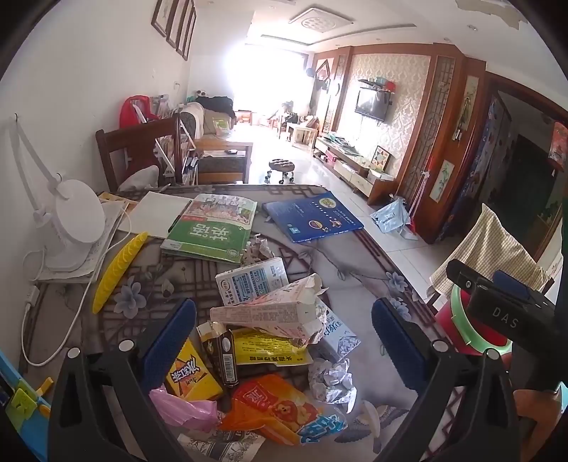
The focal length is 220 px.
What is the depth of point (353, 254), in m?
0.522
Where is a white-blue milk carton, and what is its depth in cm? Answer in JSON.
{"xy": [250, 281], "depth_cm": 33.4}
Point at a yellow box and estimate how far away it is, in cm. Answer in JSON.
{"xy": [187, 372], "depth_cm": 20.8}
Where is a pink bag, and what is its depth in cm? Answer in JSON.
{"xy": [184, 412], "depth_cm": 14.6}
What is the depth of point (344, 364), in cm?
25.0
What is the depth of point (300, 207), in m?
0.645
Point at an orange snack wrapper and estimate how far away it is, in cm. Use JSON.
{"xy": [277, 408], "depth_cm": 19.1}
